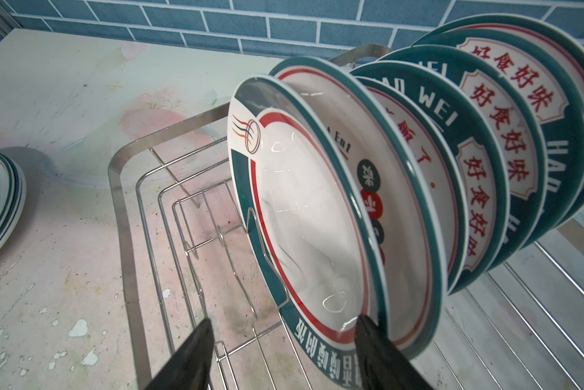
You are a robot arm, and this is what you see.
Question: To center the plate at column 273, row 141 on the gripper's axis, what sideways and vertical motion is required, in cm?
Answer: left by 0.4 cm; up by 5.1 cm

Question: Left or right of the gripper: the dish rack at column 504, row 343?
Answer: right

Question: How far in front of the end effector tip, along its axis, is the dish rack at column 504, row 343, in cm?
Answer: 8.0 cm

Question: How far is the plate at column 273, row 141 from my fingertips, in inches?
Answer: 4.5 in

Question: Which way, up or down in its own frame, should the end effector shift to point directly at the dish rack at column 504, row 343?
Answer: down

